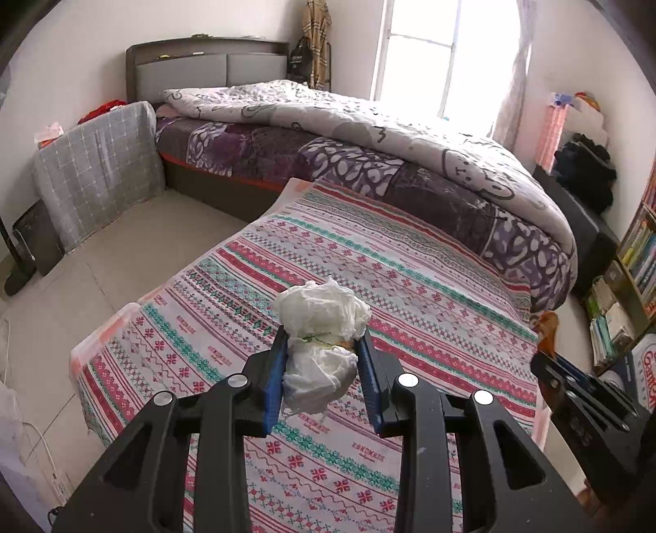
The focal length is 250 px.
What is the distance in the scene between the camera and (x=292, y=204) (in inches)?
22.11

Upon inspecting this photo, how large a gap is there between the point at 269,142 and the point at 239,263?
1.565ft

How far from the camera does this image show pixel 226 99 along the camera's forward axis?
3.722 ft

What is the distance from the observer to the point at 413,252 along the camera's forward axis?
46.6 cm

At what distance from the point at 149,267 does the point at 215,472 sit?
36.72 inches

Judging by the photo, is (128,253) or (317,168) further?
(128,253)

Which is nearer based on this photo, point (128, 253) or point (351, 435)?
point (351, 435)

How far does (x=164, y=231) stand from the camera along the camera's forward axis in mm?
896

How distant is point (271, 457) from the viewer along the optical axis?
0.211 metres

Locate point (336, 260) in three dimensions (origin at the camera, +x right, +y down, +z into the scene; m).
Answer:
(0.023, -0.020, 0.427)

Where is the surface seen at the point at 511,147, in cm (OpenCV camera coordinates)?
(173.6, -114.7, 164.0)

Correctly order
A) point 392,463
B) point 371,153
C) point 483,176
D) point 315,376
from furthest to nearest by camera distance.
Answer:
point 371,153 > point 483,176 > point 392,463 > point 315,376

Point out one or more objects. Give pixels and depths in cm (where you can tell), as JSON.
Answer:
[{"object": "socket strip", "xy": [58, 484]}, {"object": "crumpled white tissue wad", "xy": [322, 324], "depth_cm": 10.5}, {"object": "patterned tablecloth", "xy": [369, 263], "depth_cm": 42.5}, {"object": "cloth-covered box", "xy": [99, 168]}]

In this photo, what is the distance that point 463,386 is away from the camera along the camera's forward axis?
0.282 meters

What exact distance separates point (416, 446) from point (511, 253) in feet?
1.946

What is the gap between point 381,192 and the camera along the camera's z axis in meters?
0.572

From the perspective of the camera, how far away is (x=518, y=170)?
77.6 centimetres

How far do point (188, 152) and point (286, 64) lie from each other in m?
1.720
